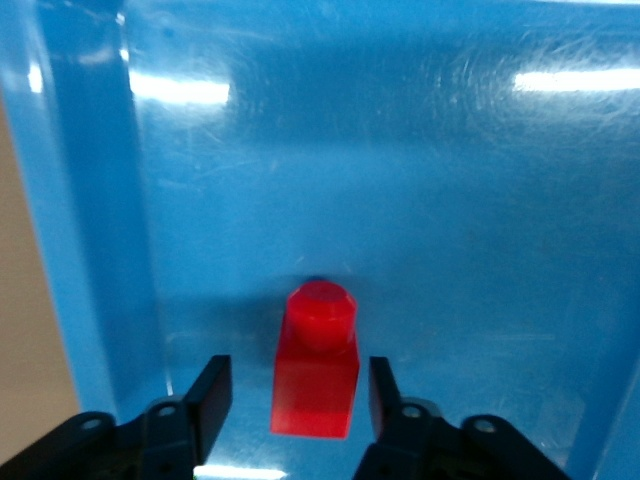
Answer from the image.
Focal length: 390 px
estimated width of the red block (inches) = 1.1
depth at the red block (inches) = 5.3
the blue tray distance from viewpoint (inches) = 5.4
